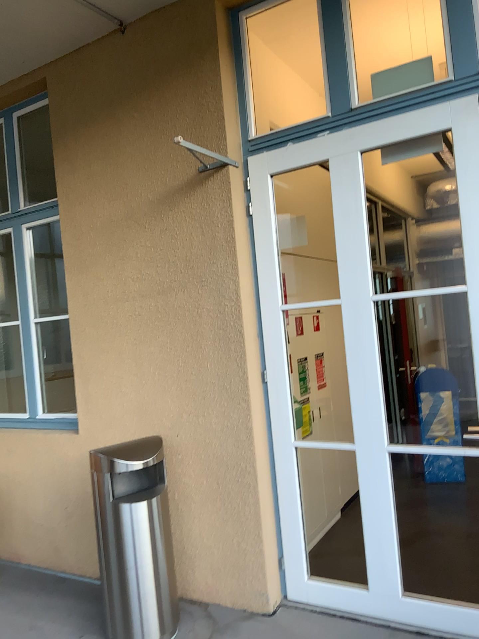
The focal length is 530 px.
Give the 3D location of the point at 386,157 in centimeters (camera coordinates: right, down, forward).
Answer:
(80, -84, 287)

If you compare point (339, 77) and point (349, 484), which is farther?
point (349, 484)

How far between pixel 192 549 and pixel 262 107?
3135mm

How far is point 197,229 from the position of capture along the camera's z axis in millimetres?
3127

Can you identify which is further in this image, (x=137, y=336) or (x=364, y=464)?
(x=137, y=336)

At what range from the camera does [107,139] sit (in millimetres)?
3461

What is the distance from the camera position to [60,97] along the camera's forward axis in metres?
3.68

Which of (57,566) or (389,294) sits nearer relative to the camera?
(389,294)

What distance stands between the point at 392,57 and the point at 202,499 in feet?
10.8

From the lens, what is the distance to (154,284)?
330 centimetres

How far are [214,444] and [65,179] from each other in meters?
2.07

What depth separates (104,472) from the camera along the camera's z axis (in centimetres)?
282

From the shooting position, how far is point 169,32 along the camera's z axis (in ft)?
10.5

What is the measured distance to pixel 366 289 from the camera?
2.80 meters

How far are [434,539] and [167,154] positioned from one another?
127 inches

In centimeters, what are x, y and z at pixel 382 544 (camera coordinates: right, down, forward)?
(75, 120, 276)

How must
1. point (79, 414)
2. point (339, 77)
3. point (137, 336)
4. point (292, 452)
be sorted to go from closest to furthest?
point (339, 77)
point (292, 452)
point (137, 336)
point (79, 414)

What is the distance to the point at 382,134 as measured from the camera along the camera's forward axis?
2.71 metres

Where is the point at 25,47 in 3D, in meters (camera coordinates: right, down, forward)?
(-1.38, -1.71, 3.43)

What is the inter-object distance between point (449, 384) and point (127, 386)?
3126 millimetres

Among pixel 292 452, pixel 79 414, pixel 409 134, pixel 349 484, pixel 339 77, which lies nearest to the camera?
pixel 409 134

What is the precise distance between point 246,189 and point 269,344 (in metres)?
0.92

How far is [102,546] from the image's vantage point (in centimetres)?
273
